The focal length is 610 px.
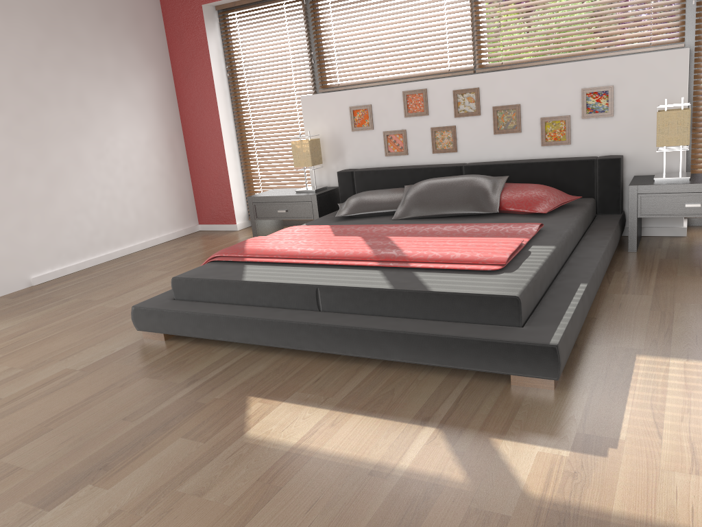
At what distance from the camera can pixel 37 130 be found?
4.71 metres

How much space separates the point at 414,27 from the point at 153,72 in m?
2.51

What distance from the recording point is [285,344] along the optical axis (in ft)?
9.07

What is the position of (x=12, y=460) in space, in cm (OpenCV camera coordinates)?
(-121, 70, 217)

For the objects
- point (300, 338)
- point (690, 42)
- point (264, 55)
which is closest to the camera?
point (300, 338)

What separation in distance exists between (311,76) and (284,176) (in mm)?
974

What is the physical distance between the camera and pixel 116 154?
5359mm

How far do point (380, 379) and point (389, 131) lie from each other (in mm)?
2848

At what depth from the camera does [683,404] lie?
2042 mm

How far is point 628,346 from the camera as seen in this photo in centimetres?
253

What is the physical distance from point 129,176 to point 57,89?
0.94 metres

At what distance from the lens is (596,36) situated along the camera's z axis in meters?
4.24

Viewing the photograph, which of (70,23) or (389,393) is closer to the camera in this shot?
(389,393)

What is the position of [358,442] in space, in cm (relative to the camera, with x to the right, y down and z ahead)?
(2, 60, 203)

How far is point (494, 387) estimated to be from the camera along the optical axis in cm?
230

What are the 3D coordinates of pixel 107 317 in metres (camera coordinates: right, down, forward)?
(-1.48, 0.33, 3.70)

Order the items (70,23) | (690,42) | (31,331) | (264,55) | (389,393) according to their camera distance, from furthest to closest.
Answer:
(264,55) → (70,23) → (690,42) → (31,331) → (389,393)

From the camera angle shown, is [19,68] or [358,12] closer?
[19,68]

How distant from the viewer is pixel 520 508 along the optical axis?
1627 millimetres

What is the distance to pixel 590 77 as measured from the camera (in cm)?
408

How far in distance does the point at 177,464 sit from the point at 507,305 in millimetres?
1336

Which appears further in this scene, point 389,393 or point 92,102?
point 92,102

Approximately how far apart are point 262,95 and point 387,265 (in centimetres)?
334
